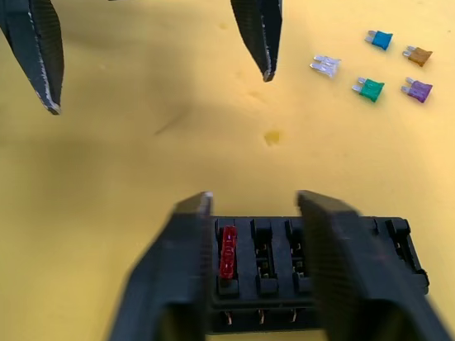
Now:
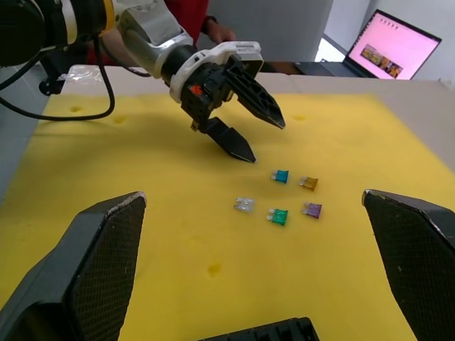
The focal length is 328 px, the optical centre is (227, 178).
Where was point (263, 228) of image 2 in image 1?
[346, 99]
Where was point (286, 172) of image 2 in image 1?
[388, 36]
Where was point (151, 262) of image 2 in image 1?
[191, 110]
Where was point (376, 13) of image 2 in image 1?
out of view
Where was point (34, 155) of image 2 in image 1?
out of view
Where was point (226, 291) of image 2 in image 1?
[286, 165]
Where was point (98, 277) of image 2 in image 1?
on the gripper
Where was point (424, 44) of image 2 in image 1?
out of view
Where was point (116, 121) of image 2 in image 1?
out of view
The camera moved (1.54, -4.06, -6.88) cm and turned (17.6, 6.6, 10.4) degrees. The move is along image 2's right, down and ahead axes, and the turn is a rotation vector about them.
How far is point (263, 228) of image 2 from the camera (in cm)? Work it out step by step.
In image 1: (346, 99)
Lens distortion: small
Corrected for the turn = (346, 99) rotated by (-17.6, -6.6, -10.4) degrees = (295, 186)
Parallax in y = 186 − 228 = -42 px
Pixels from centre = 186 − 178 = 8 px
Depth = (focal length × move down − pixels from centre × move ahead) / parallax = (328 × (-4.06) − 8 × (-6.88)) / (-42) = (-1331.68 − (-55.04)) / (-42) = -1276.64 / (-42) = 30.4 cm
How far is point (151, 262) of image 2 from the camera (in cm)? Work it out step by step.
In image 1: (191, 110)
Lens distortion: small
Corrected for the turn = (191, 110) rotated by (-17.6, -6.6, -10.4) degrees = (150, 222)
Parallax in y = 222 − 262 = -40 px
Pixels from centre = 222 − 178 = 44 px
Depth = (focal length × move down − pixels from centre × move ahead) / parallax = (328 × (-4.06) − 44 × (-6.88)) / (-40) = (-1331.68 − (-302.72)) / (-40) = -1028.96 / (-40) = 25.7 cm
